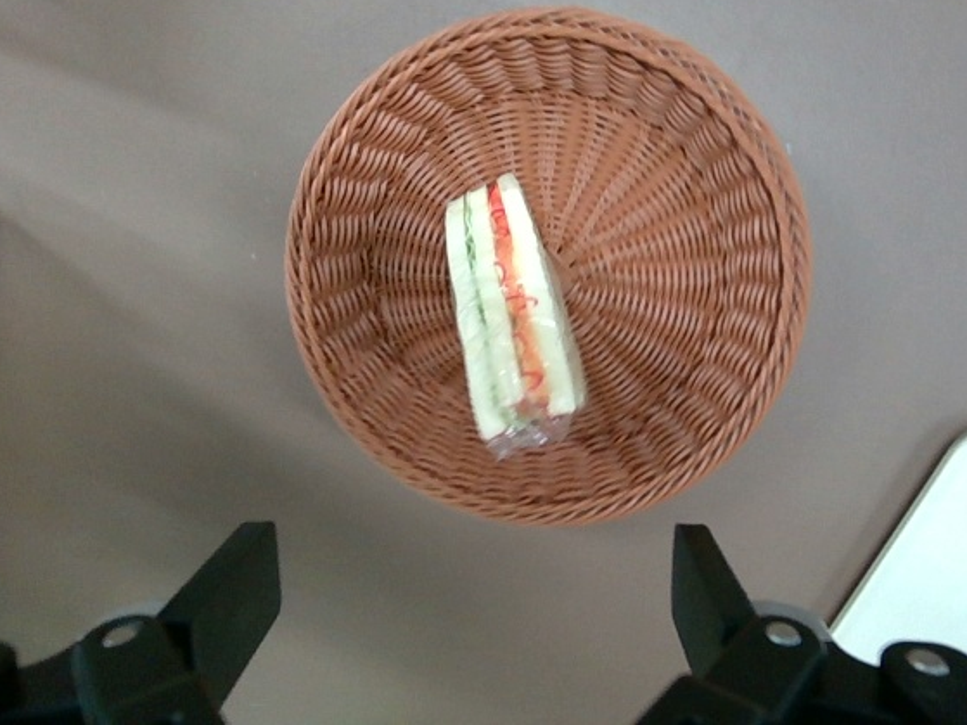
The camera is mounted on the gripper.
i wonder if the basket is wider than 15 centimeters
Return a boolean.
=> True
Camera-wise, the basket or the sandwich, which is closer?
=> The sandwich.
